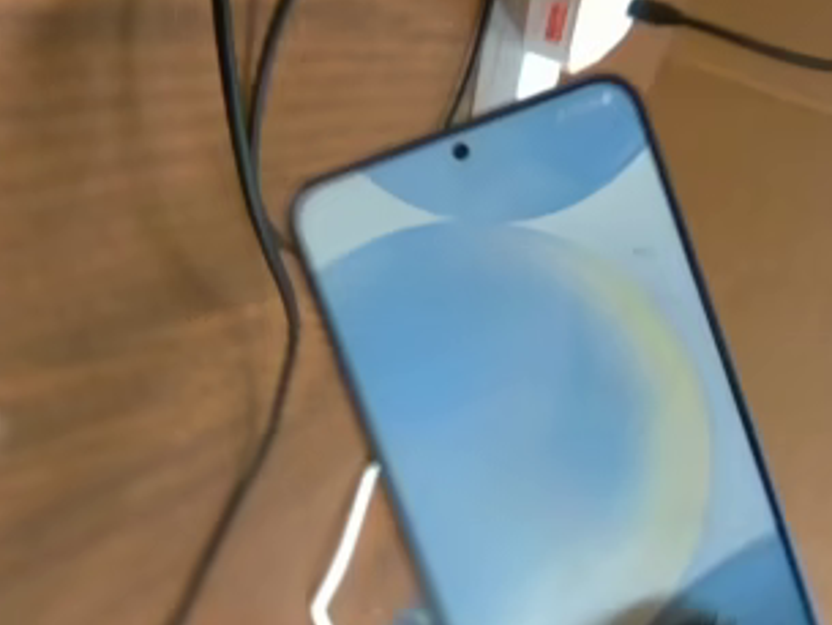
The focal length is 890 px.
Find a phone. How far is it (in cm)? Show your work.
Location: (503, 274)
Endpoints: (410, 543), (749, 420)
Size in the image = √((749 - 410)² + (543 - 420)²) = 361 px
Actual size ≈ 7.4 cm
Distance from the camera = focal length · actual size / size in the image = 890 · 7.4 / 361 = 18.2 cm
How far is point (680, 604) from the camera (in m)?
0.18
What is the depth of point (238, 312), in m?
0.35
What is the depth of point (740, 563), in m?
0.18
